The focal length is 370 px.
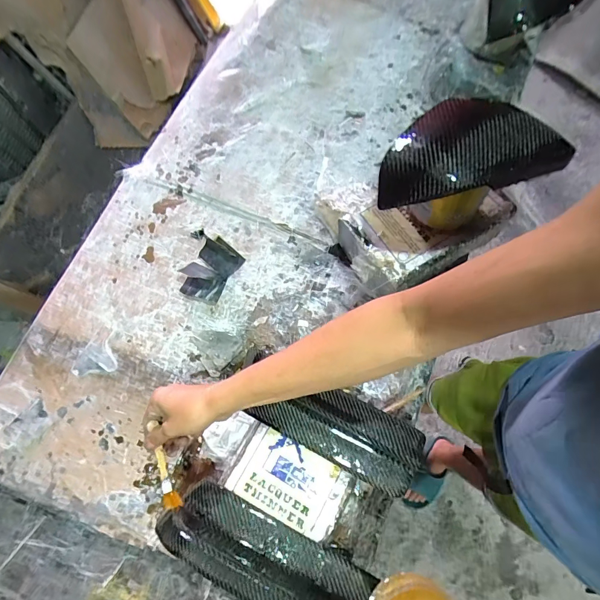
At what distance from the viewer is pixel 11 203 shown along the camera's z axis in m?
1.153

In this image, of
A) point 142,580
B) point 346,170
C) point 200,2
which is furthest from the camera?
point 200,2

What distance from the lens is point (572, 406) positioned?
30.9 centimetres

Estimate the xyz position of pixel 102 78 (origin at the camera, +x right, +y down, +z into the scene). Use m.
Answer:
(-0.704, -0.791, 1.324)

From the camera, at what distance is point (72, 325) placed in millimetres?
650

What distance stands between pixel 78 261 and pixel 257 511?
21.32 inches

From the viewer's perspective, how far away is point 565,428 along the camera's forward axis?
326 mm

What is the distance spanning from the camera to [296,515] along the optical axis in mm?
479

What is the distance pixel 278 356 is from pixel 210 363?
0.271 m

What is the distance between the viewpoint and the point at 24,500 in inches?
22.69

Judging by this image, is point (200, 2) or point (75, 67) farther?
point (200, 2)

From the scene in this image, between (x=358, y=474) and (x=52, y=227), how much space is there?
130.9 centimetres

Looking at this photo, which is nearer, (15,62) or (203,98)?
(203,98)

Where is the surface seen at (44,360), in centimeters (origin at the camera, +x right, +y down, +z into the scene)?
(-43.8, 10.4, 63.4)

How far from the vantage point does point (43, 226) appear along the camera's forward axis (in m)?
1.248

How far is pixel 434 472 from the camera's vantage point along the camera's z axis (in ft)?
3.822

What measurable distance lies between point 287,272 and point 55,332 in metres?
0.419

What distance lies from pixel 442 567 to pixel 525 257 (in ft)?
4.266

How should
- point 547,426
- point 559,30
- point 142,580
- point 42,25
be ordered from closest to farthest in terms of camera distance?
point 547,426 → point 142,580 → point 42,25 → point 559,30

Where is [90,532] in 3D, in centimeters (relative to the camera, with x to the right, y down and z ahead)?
(-32.2, 35.8, 57.0)

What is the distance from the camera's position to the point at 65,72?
122.5 centimetres

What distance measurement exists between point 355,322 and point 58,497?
55.4 centimetres
